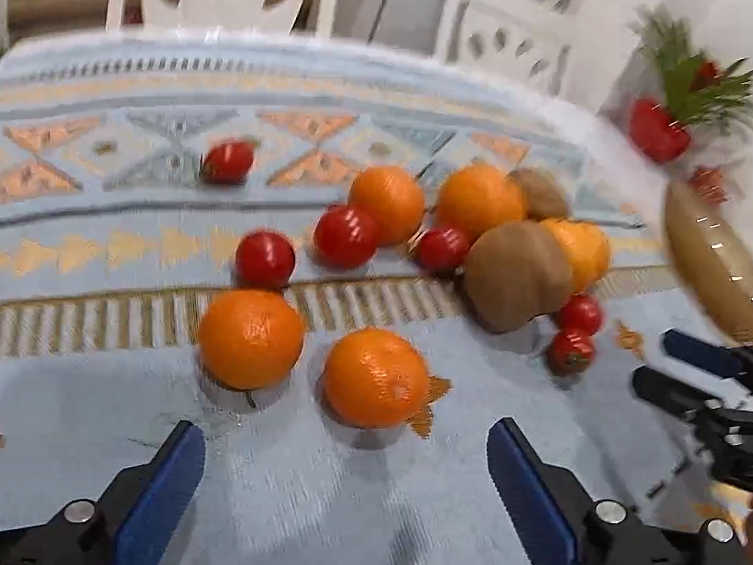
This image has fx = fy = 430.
To pick up the orange near (248, 335), how wide is it across? Tell me briefly.
Roughly 4.0 cm.
Where along the depth axis is the kiwi near (518, 275), counting from the camera? Tell me briefly.
Looks like 20.6 cm.
